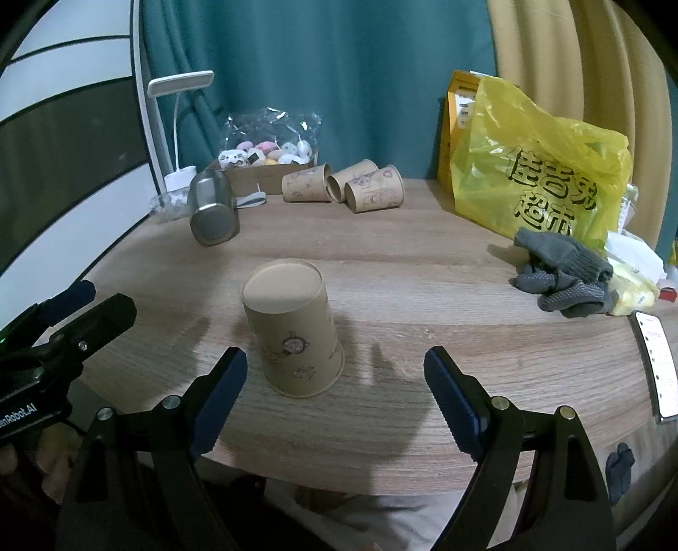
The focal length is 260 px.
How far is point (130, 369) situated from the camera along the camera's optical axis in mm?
193

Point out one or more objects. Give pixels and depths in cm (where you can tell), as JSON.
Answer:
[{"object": "wooden table", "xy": [423, 271], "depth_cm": 29.0}, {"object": "white lamp", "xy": [182, 179], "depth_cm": 53.4}, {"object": "steel cup", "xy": [211, 209], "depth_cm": 33.2}, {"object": "brown paper cup", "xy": [293, 326], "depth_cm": 14.7}, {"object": "phone", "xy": [654, 364]}, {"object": "yellow bag", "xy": [538, 169], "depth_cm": 28.2}]

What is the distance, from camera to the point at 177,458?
45 mm

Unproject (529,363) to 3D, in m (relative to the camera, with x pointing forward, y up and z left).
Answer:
(0.177, -0.076, -0.175)

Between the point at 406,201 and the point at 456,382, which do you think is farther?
the point at 406,201

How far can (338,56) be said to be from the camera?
1.362ft

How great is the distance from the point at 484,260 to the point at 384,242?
13.7 centimetres

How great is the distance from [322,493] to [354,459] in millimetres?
32

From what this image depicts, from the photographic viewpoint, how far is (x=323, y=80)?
1.500 feet

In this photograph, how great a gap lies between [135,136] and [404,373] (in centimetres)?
70.6

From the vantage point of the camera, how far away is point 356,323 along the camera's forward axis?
23.7 cm

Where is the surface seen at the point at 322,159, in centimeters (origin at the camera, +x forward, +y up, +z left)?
(57.7, 28.4, 3.1)

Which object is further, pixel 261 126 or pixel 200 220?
pixel 261 126

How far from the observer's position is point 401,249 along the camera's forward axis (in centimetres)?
32.9

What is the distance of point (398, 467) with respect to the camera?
134mm

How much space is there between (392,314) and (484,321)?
0.095m

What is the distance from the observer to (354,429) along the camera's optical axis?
0.524 feet

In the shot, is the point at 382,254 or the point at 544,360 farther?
the point at 382,254
